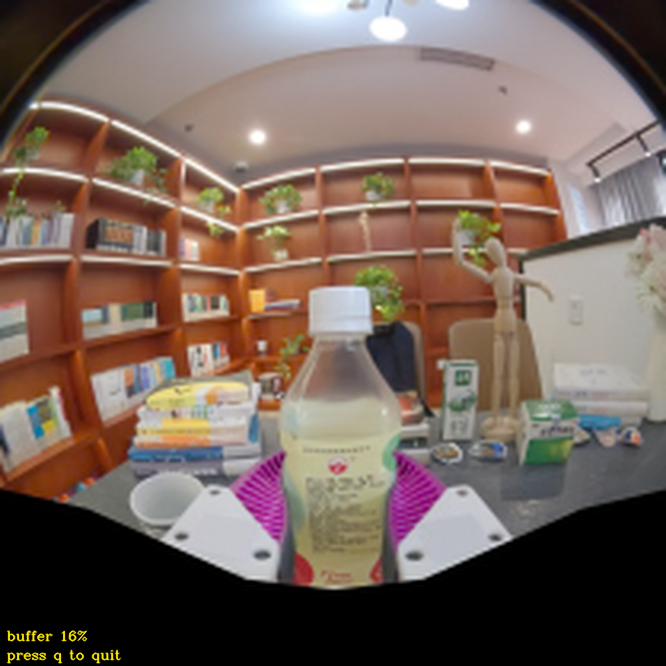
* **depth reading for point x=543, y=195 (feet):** 7
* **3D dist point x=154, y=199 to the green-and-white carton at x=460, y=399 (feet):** 6
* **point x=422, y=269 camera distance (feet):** 7
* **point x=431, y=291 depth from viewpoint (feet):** 8
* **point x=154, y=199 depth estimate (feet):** 4
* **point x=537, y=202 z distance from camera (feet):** 7
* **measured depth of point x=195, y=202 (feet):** 7
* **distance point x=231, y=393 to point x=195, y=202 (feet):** 7
